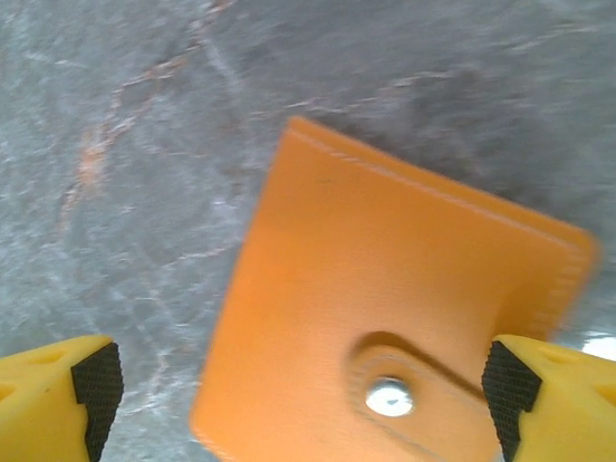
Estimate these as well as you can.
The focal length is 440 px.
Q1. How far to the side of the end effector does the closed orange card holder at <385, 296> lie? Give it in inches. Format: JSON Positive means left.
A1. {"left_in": -0.8}

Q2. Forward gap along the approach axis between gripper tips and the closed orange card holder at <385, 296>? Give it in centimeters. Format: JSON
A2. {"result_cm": 1.4}

